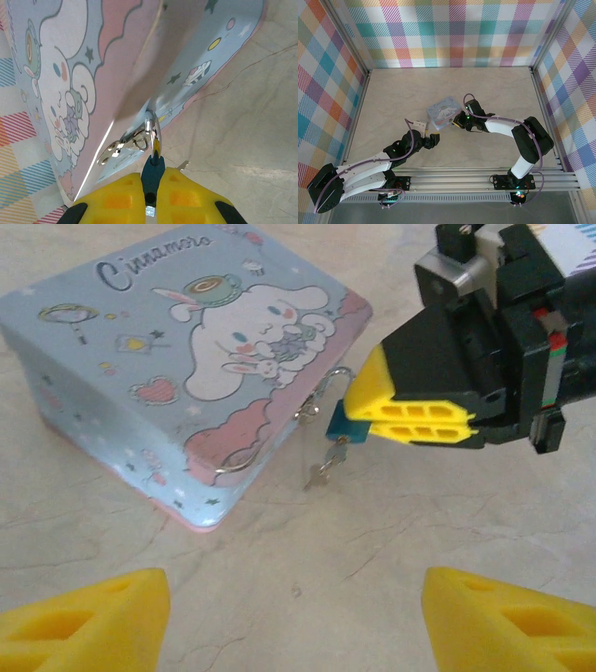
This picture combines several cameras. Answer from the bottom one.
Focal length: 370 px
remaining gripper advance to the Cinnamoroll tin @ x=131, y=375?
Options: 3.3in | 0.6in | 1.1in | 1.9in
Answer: 3.3in
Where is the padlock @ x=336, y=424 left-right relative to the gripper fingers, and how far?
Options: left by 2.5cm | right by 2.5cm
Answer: right by 2.5cm
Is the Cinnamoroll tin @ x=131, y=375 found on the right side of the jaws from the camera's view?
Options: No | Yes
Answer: No
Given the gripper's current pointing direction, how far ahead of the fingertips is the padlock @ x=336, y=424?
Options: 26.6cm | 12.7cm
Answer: 12.7cm
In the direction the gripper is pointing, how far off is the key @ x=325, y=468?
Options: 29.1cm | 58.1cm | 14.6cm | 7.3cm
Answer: 14.6cm
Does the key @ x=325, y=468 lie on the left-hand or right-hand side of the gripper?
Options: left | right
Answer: right
